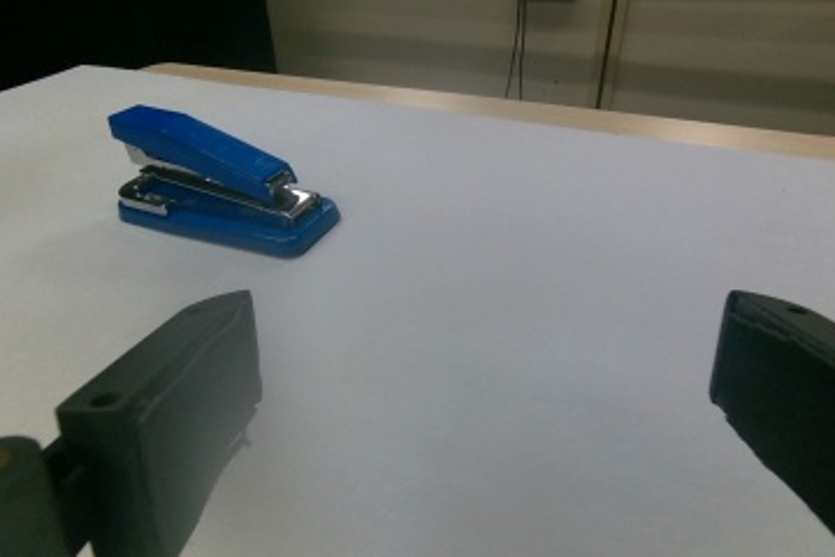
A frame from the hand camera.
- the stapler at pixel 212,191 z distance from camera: 28 cm
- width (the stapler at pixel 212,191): 6 cm
